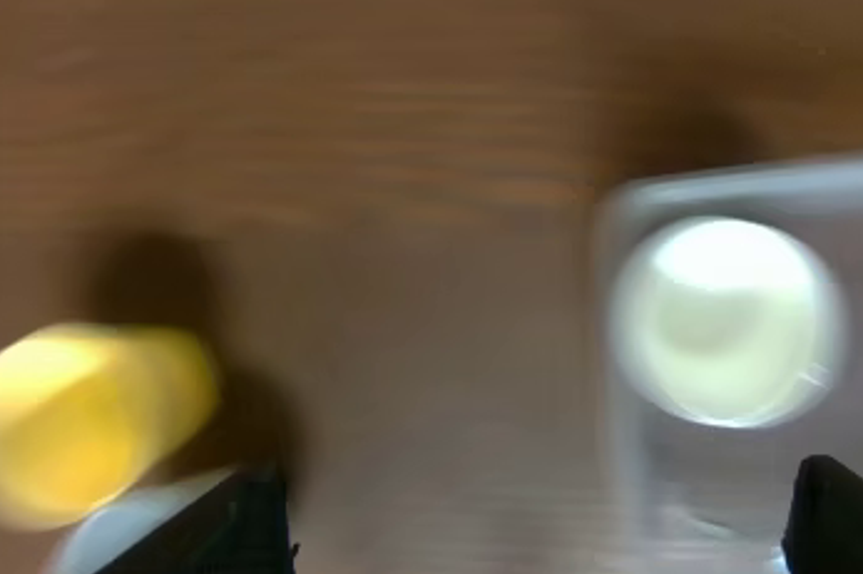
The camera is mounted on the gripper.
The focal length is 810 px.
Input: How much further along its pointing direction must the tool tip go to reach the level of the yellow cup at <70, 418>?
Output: I'd say 8.3 inches.
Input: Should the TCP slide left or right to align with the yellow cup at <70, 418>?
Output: Left, no doubt.
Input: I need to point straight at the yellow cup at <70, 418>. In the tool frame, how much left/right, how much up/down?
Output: Go 7.9 inches to the left and 6.6 inches down.
